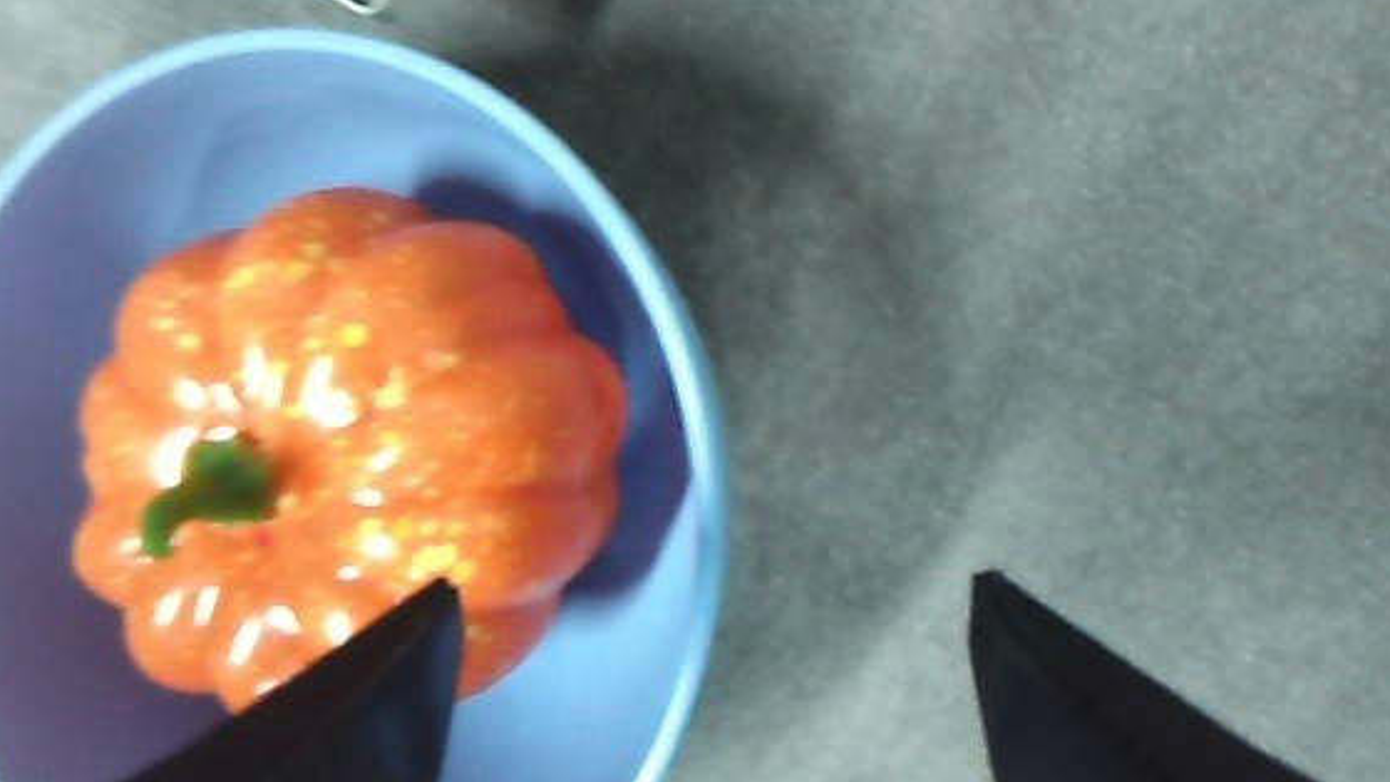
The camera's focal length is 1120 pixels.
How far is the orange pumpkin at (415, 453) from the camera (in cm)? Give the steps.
Real size: about 7.7 cm
Edge pixels: (86, 436), (614, 464)
Apparent size = sqrt((614 - 86)^2 + (464 - 436)^2) = 529 px
Depth = focal length * real size / apparent size = 1120 * 7.7 / 529 = 16.3 cm
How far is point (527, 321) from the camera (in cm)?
16.4
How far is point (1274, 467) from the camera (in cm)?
17.2
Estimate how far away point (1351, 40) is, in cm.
16.8
